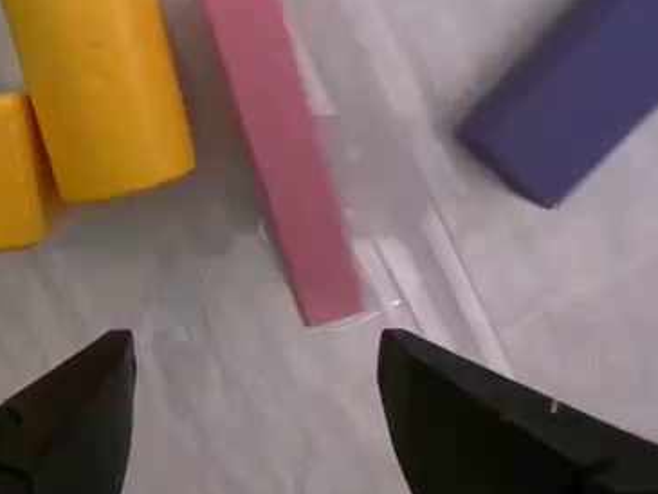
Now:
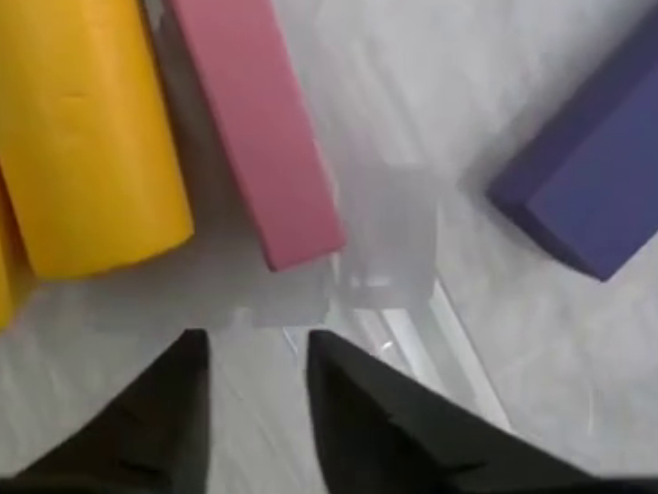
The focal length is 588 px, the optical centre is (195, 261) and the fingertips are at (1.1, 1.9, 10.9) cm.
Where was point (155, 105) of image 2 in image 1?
[164, 58]
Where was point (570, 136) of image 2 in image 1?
[526, 84]
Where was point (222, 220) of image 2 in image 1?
[220, 154]
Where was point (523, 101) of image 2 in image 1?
[486, 54]
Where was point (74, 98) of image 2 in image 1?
[98, 58]
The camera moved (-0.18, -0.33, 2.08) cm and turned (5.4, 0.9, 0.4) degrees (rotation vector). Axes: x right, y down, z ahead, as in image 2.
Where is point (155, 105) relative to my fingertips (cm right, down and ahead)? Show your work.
Same point in image 1: (164, 58)
Lens distortion: small, but the shift is too small to rely on once the turn is undone
Depth ≈ 9.6 cm
Right of the camera = (x − centre x) × depth ÷ focal length = (155 − 195) × 9.6 ÷ 588 = -0.7 cm
Down from the camera = (y − centre y) × depth ÷ focal length = (105 − 261) × 9.6 ÷ 588 = -2.5 cm
From the fingertips = (right, down, depth) − fingertips = (-0.7, -2.5, 9.6) − (1.1, 1.9, 10.9) = (-1.8, -4.4, -1.3) cm
Would closing now pinch that exact spot? no
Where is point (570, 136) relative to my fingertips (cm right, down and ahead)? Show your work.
Same point in image 1: (526, 84)
Lens distortion: small
Corrected for the turn = (526, 84) rotated by (-5.4, -0.9, -0.4) degrees = (505, 142)
Parallax in x = 505 − 570 = -65 px
Pixels from centre = 505 − 195 = 310 px
Depth = (focal length × move right − pixels from centre × move ahead) ÷ parallax = (588 × (-0.18) − 310 × 2.08) ÷ (-65) = (-105.84 − 644.8) ÷ (-65) = -750.64 ÷ (-65) = 11.5 cm
Right of the camera = (x − centre x) × depth ÷ focal length = (570 − 195) × 11.5 ÷ 588 = 7.3 cm
Down from the camera = (y − centre y) × depth ÷ focal length = (136 − 261) × 11.5 ÷ 588 = -2.4 cm
From the fingertips = (right, down, depth) − fingertips = (7.3, -2.4, 11.5) − (1.1, 1.9, 10.9) = (6.2, -4.3, 0.6) cm
Would closing now pinch that exact spot? no
